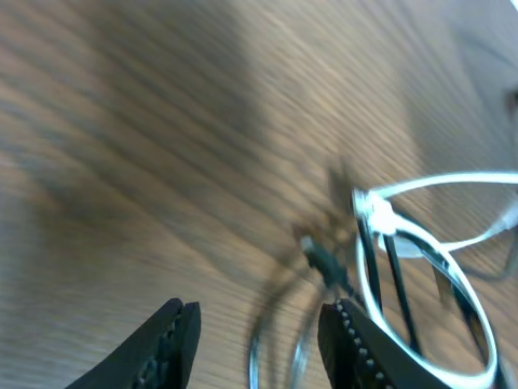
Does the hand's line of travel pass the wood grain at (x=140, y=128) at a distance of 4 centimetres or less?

No.

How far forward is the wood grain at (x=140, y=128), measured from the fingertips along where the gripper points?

Approx. 8.1 centimetres.

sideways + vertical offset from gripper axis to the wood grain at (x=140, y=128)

Left 5.3 centimetres, then up 3.1 centimetres.

